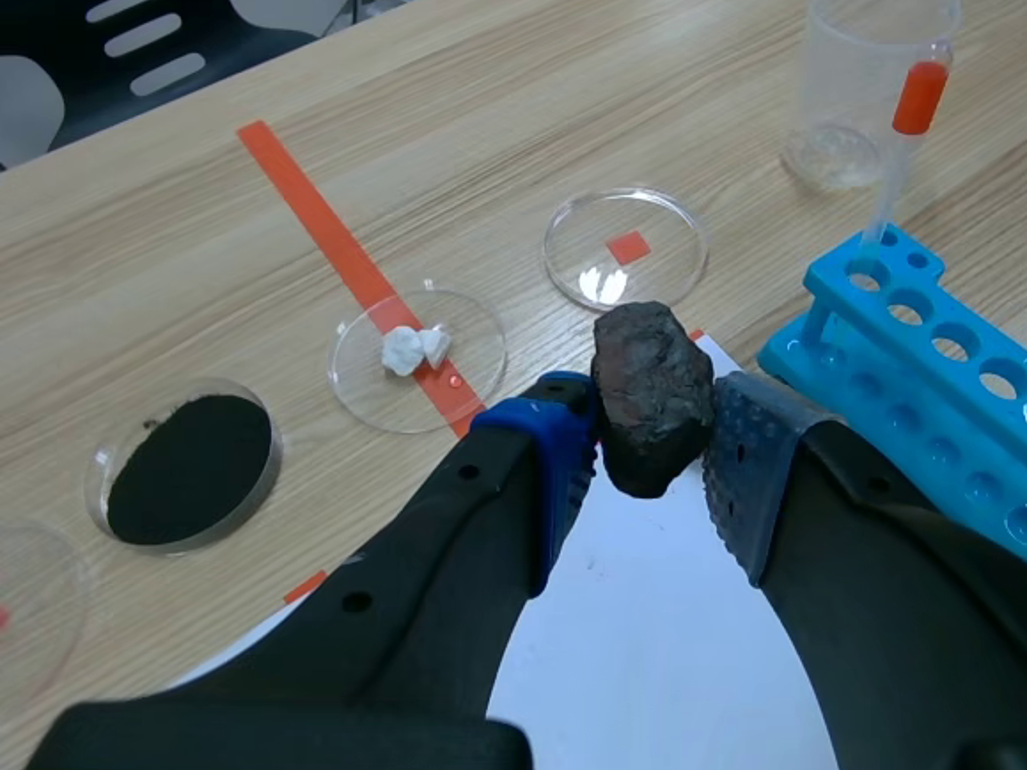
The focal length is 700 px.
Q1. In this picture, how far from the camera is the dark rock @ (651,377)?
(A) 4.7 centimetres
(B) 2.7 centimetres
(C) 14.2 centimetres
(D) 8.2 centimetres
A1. C

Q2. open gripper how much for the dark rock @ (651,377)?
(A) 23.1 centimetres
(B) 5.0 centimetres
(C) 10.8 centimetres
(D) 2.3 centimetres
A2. D

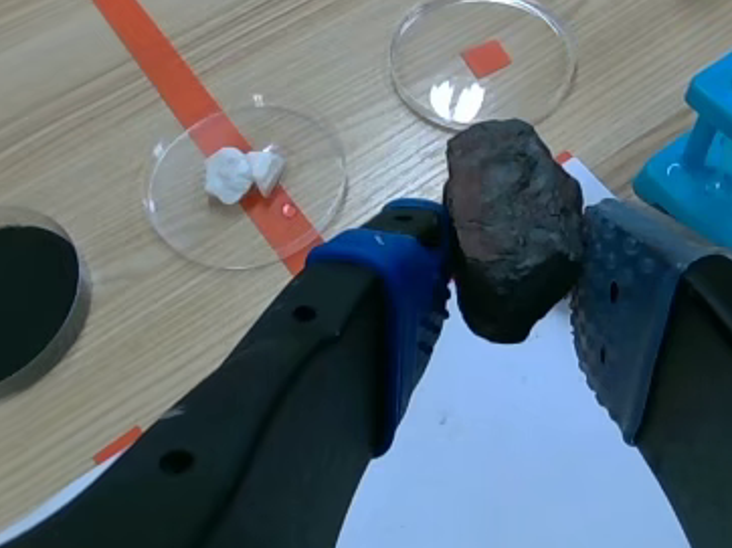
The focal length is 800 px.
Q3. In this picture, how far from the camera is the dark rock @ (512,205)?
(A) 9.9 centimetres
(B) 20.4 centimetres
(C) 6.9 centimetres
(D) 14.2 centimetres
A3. D

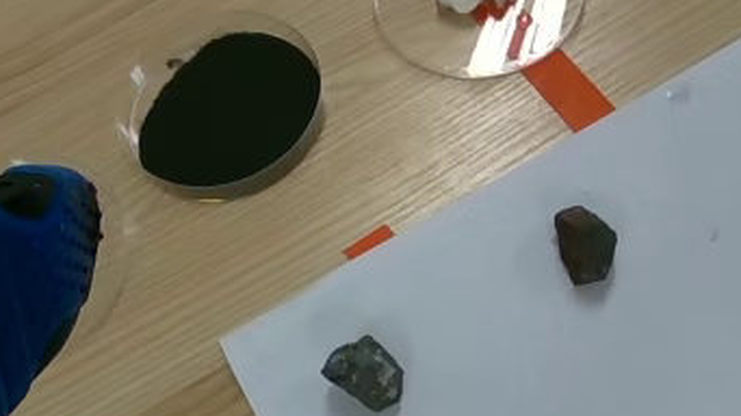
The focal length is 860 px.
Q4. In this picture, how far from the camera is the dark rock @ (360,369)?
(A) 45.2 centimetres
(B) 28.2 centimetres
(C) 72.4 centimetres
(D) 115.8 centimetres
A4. B

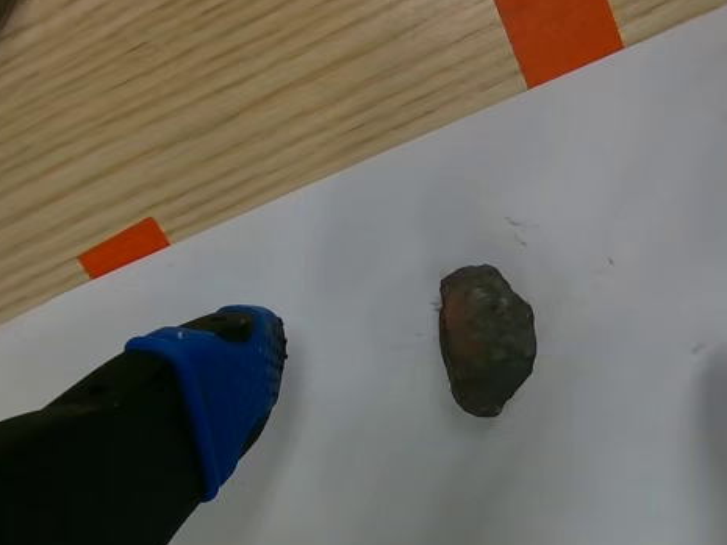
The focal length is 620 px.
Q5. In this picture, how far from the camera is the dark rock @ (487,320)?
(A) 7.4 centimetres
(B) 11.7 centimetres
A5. B

